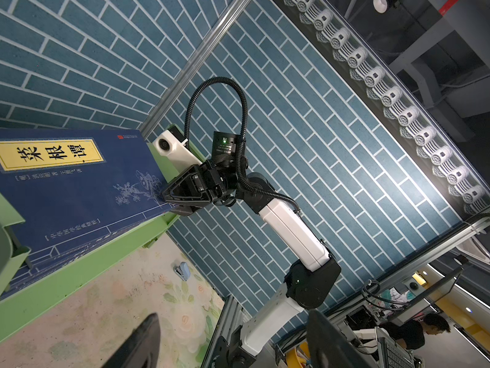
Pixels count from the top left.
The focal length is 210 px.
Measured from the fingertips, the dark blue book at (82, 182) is 0.246 meters away.
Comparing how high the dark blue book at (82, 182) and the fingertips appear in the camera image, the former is higher.
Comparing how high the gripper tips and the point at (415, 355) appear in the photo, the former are higher.
